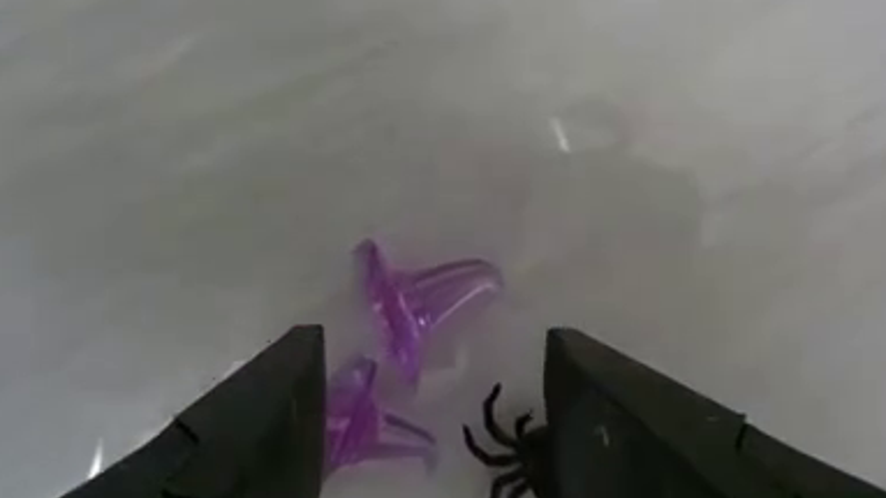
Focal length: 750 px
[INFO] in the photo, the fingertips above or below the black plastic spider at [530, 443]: Above
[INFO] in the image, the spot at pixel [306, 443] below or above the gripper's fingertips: Below
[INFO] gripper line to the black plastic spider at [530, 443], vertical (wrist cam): 1 inch down
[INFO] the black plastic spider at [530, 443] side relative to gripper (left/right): Right
